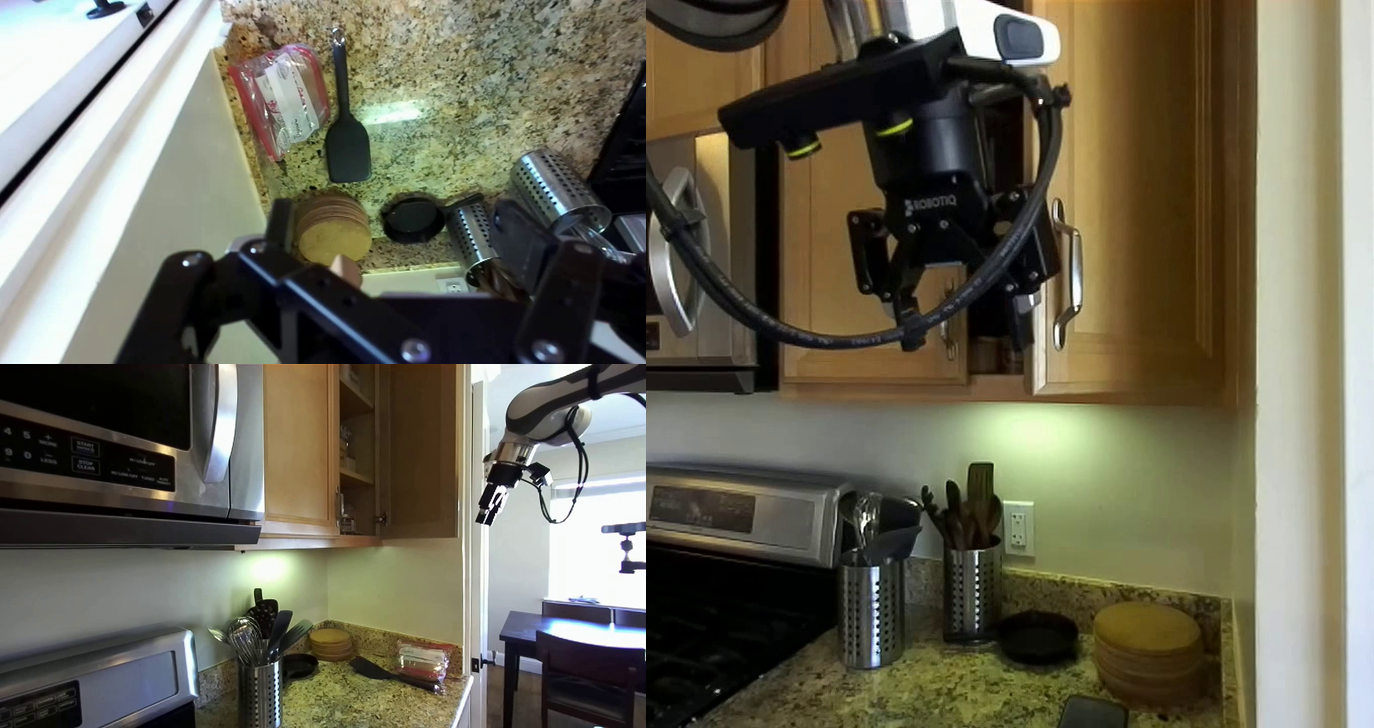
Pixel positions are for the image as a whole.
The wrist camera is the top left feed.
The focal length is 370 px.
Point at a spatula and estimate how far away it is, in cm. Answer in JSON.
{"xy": [348, 151], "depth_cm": 79.1}
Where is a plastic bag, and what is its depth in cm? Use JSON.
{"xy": [291, 100], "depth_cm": 64.5}
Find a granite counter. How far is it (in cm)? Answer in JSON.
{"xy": [454, 90], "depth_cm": 73.7}
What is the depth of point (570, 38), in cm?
67.8
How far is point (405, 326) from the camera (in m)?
0.07
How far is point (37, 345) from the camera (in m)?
0.23
